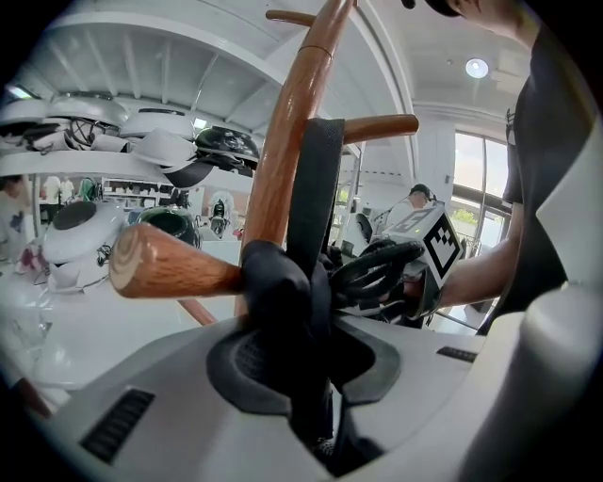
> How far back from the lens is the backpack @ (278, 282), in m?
0.074 m
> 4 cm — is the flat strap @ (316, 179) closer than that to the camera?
No
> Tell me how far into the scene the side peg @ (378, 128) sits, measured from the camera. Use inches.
3.8 in
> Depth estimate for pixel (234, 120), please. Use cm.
73.9 cm
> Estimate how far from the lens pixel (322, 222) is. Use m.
0.087 m
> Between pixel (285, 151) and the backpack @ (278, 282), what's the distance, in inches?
4.0 in
